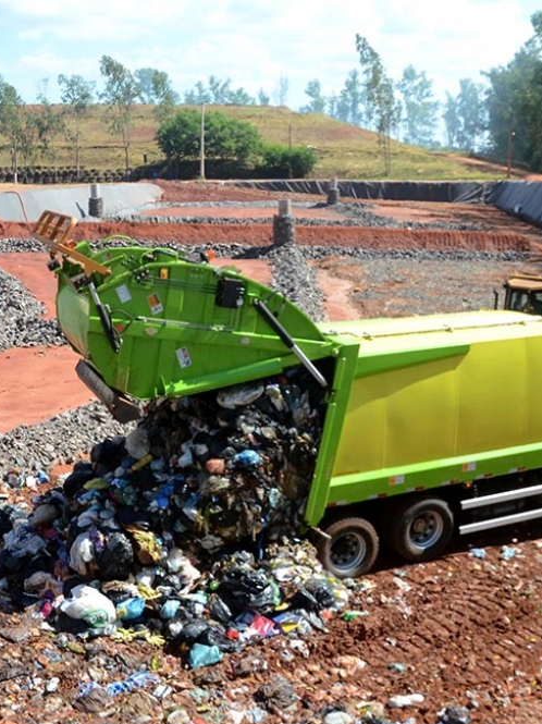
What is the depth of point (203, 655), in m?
7.535
